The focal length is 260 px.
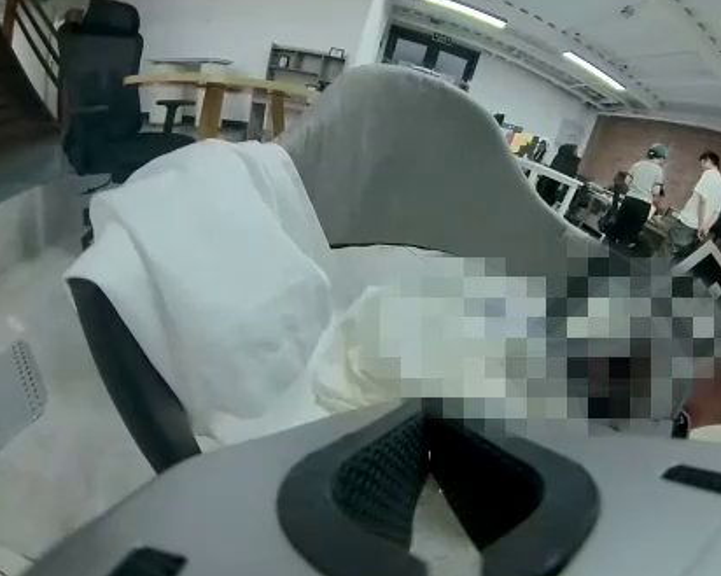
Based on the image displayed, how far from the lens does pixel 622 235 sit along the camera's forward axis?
2.112m

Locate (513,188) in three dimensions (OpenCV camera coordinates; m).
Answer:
(0.229, -0.153, 0.342)

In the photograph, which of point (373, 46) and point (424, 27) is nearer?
point (373, 46)

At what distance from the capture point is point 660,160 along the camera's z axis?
4.797 feet

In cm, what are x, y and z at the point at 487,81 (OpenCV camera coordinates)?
(210.8, -374.8, 358.2)

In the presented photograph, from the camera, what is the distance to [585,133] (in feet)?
11.901

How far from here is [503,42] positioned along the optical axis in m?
2.980

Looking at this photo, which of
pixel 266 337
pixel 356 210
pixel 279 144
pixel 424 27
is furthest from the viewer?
pixel 424 27

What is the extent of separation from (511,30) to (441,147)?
16.137 ft

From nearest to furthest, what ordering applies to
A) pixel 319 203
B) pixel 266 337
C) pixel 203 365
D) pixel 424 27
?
pixel 203 365
pixel 266 337
pixel 319 203
pixel 424 27

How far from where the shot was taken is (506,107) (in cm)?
375.6

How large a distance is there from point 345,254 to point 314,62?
3.255 metres

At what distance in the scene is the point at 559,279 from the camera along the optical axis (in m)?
0.326

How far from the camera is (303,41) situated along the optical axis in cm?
231.8

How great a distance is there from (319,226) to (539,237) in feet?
1.039

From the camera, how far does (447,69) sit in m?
3.737

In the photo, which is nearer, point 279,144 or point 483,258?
point 279,144

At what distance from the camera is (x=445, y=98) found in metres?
0.330

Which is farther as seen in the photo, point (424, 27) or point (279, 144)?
point (424, 27)

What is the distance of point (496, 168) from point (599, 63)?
497.4 cm

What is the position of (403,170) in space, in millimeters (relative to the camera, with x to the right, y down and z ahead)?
(57, -170, 359)

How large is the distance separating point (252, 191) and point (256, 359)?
0.117 metres

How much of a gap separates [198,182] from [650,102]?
615.4 centimetres
